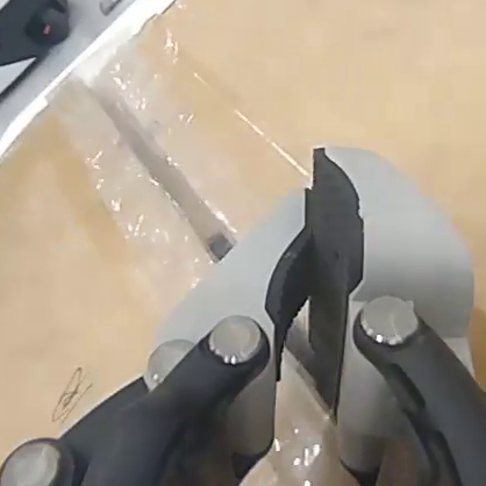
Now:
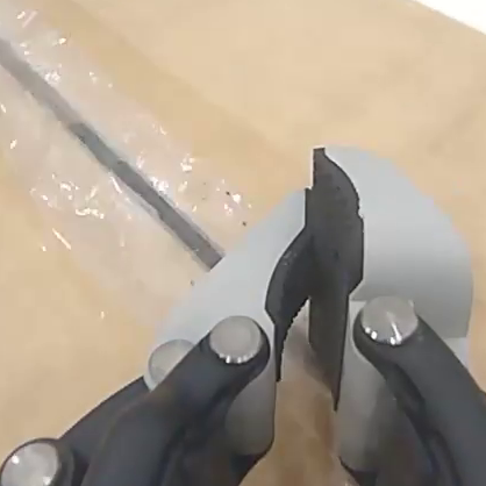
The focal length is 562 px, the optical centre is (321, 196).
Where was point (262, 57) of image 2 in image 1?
[430, 124]
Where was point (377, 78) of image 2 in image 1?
out of view
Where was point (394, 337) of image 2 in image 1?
moved
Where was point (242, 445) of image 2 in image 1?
on the gripper
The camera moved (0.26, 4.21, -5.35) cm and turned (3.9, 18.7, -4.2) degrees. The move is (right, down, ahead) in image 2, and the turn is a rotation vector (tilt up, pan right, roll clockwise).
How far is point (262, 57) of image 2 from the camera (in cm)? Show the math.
In image 1: (430, 124)
Lens distortion: small
With the camera's turn undone = (430, 124) rotated by (-3.9, -18.7, 4.2) degrees = (248, 165)
Disparity in y = 165 − 57 = 108 px
Pixels from centre = 165 − 196 = -31 px
Depth = (focal length × move down − pixels from centre × move ahead) ÷ disparity = (562 × 4.21 − (-31) × (-5.35)) ÷ 108 = (2366.02 − 165.85) ÷ 108 = 2200.17 ÷ 108 = 20.4 cm
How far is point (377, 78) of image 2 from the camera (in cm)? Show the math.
In image 1: out of view, so can't triangulate
Depth by eye ≈ 18.7 cm
